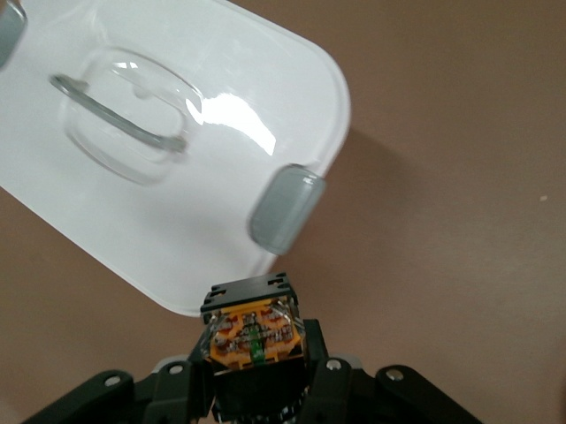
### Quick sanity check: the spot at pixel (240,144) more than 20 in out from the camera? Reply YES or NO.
NO

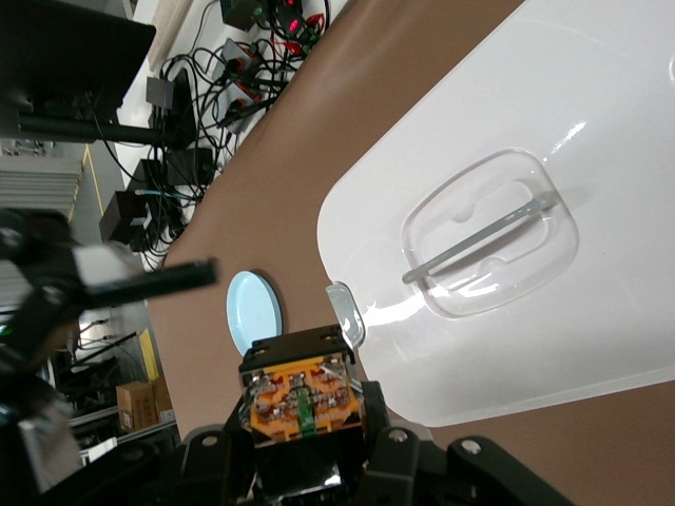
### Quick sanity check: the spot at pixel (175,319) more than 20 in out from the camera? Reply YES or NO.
YES

